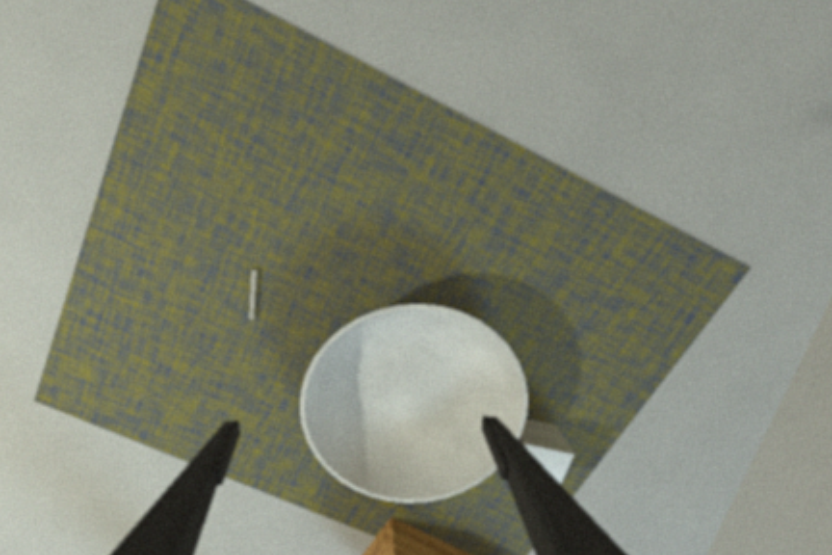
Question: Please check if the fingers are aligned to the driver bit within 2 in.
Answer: No.

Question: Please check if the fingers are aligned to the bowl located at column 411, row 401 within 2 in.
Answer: No.

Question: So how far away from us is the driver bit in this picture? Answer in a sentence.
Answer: The range from the camera to the driver bit is 14.9 in.

